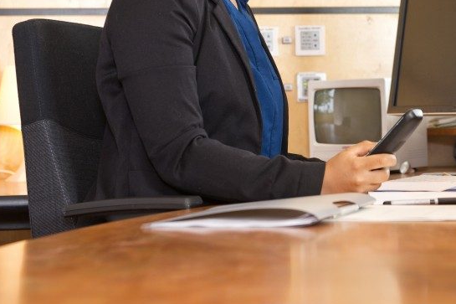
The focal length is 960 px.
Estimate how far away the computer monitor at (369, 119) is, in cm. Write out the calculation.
Edge pixels: (308, 125), (427, 125)
Real size ≈ 37.1 cm
Size in pixels = 427 - 308 = 119 px
Distance = focal length * real size / size in pixels = 960 * 37.1 / 119 = 299.3 cm
